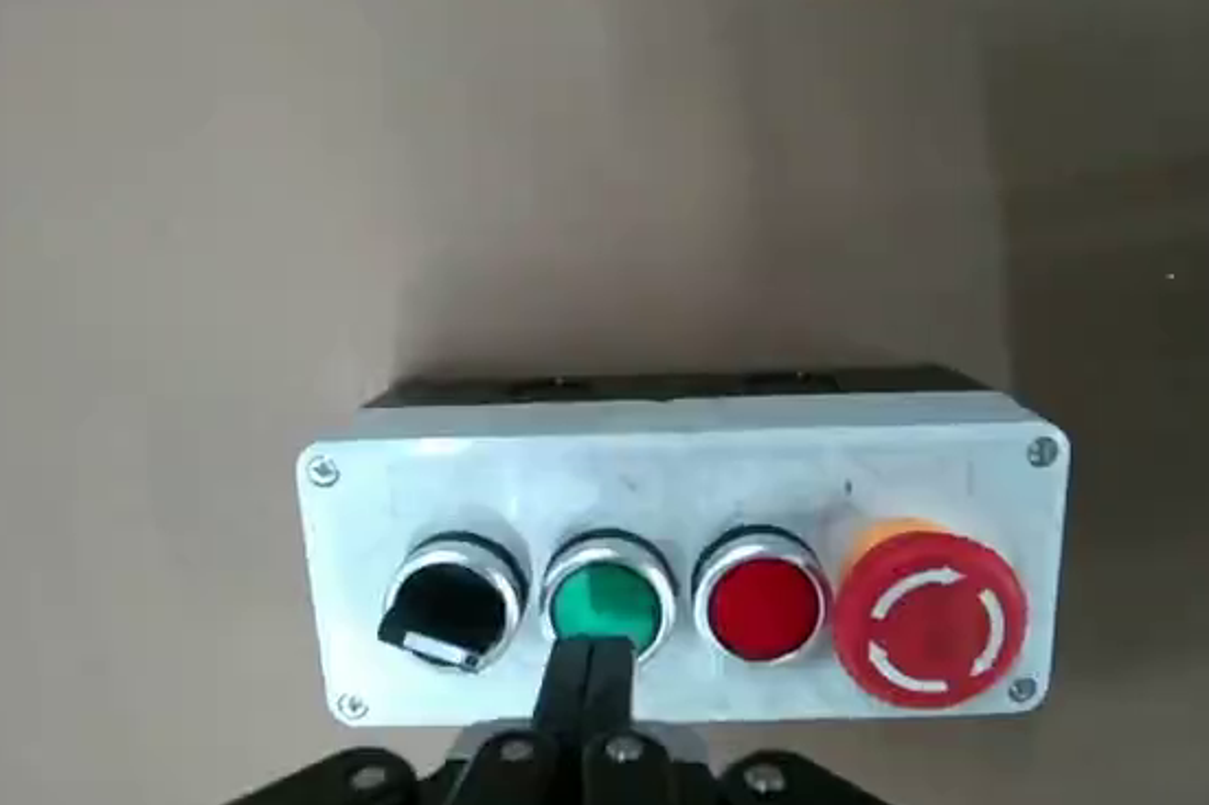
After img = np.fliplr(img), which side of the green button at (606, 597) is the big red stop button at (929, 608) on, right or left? left
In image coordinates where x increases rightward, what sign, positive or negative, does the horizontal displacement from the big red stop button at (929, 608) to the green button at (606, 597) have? negative
